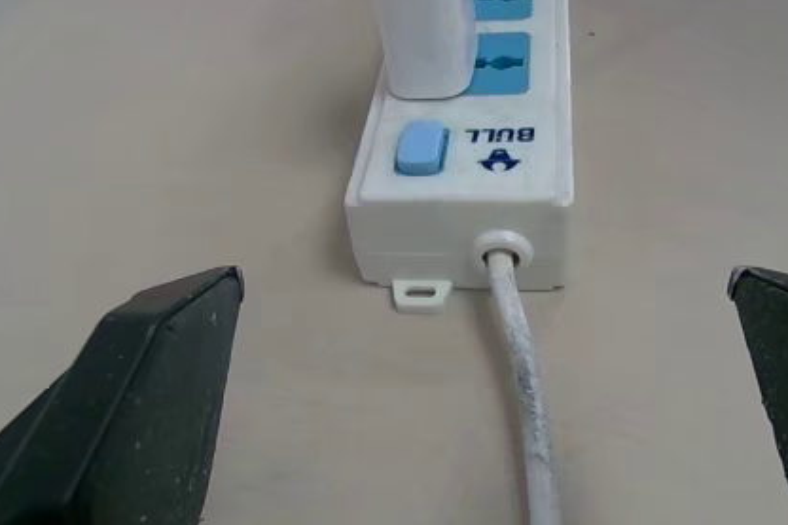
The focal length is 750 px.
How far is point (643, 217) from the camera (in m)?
0.211
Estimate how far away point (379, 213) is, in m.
0.181
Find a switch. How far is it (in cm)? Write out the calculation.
Pixel: (423, 141)
Edge pixels: (396, 147), (446, 147)
Span in pixels = 446 − 396 = 50 px
Physical span ≈ 1.2 cm
Distance = focal length × physical span / span in pixels = 750 × 1.2 / 50 = 18.0 cm
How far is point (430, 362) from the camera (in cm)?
18.2
